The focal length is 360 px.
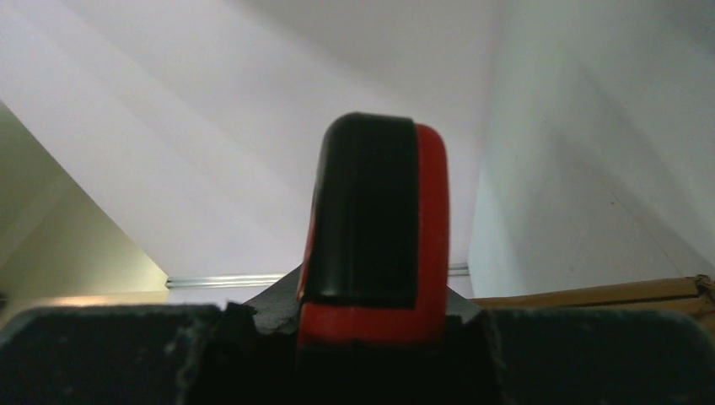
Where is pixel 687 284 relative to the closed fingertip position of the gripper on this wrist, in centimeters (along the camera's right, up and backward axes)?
(17.9, -2.7, -4.6)

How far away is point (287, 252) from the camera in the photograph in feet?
3.38

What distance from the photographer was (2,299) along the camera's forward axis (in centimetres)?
132.3

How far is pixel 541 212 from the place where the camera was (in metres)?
0.45

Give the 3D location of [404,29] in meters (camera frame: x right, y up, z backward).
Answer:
(0.069, 0.275, -0.572)

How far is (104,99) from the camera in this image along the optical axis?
684mm

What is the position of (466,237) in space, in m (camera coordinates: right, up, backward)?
(0.277, -0.090, -0.949)

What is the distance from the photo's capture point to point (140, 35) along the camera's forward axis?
1.946ft

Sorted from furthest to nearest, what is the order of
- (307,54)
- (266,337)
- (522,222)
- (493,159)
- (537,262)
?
(493,159) > (307,54) > (522,222) > (537,262) > (266,337)

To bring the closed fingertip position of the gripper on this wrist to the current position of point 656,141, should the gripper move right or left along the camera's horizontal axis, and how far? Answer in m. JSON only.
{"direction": "right", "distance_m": 0.198}

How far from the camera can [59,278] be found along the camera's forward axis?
1.37 meters

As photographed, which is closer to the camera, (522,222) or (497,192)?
(522,222)

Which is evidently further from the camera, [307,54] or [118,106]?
[118,106]

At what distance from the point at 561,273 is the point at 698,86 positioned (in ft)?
0.81

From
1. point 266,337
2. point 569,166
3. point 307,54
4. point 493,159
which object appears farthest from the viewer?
point 493,159

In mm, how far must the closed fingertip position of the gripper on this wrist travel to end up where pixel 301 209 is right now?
760

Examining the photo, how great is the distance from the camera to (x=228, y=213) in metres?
0.91

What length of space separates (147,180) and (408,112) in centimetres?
61.6

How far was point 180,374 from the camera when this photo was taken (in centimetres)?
3.4

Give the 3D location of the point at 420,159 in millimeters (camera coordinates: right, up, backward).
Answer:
(11, 8, -68)

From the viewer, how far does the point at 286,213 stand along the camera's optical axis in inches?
35.73

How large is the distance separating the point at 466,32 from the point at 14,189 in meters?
1.71

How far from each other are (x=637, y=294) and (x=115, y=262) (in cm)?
164.0

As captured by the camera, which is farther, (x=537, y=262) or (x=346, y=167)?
(x=537, y=262)

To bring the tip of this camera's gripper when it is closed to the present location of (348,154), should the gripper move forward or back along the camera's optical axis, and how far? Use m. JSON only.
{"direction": "back", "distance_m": 0.081}

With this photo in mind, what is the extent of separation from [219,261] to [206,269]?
7.5 cm

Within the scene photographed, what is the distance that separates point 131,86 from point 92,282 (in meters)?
1.04
